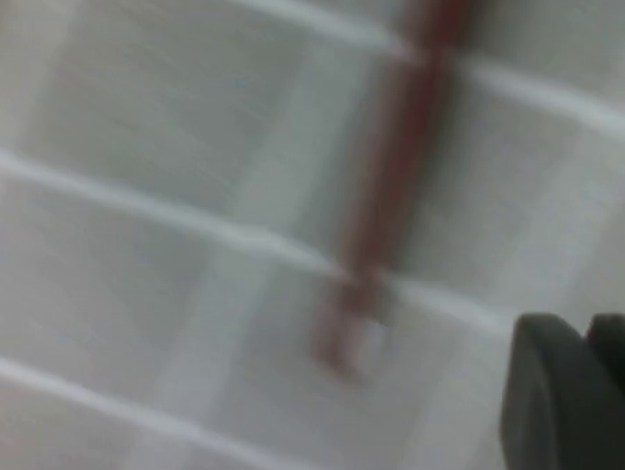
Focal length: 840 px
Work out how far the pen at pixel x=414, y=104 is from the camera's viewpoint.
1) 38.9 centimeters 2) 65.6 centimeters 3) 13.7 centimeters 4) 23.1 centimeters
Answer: 3)
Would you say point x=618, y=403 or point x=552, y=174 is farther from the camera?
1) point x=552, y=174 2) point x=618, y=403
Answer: 1)
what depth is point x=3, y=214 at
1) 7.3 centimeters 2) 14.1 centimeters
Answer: 2)
